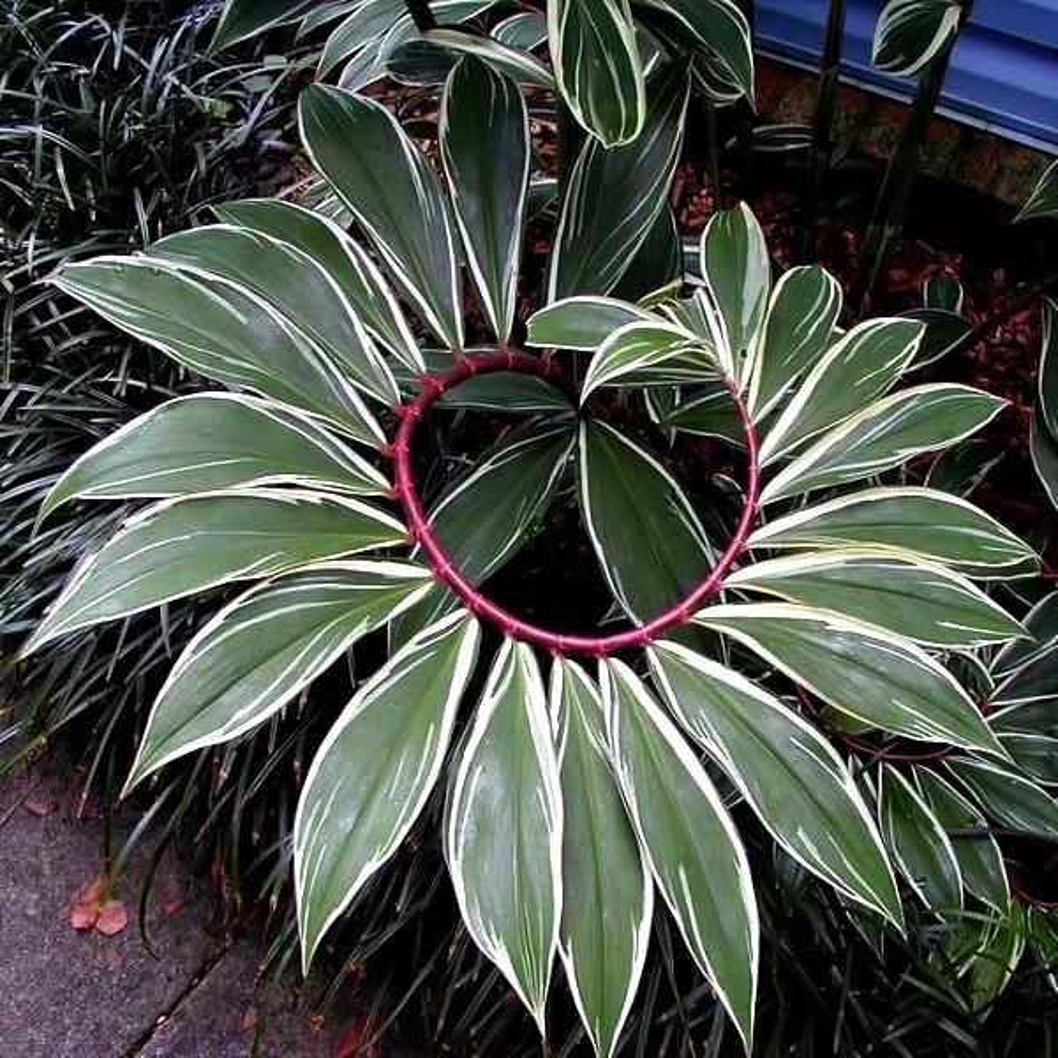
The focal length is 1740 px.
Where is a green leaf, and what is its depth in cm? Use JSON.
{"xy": [508, 827], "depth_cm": 83.1}
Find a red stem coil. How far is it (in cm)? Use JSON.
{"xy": [485, 602], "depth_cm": 87.4}
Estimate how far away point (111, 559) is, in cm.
84.6
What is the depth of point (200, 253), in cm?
95.9
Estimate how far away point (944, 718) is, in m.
0.85
